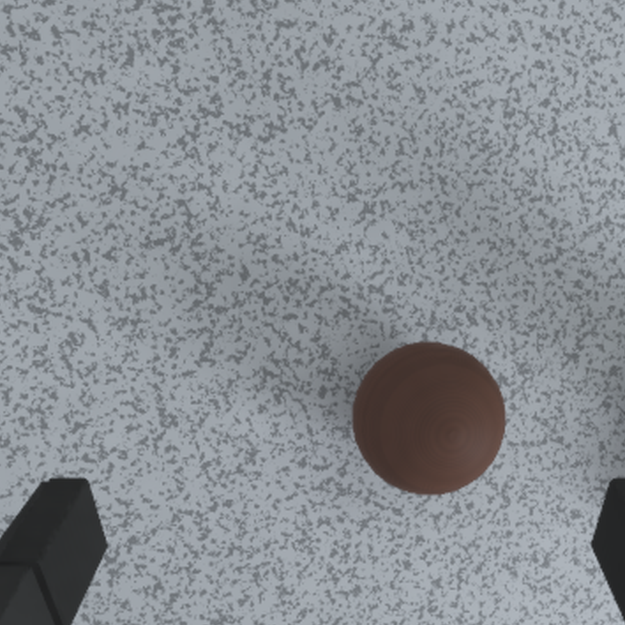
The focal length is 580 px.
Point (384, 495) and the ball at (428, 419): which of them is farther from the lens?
Point (384, 495).
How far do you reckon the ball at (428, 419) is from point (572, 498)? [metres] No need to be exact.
0.14 m.
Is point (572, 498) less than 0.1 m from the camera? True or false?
False.
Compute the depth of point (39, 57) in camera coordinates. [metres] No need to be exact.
0.26 m.
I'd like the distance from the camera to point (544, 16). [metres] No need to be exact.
0.28 m.
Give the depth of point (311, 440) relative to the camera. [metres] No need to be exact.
0.28 m.
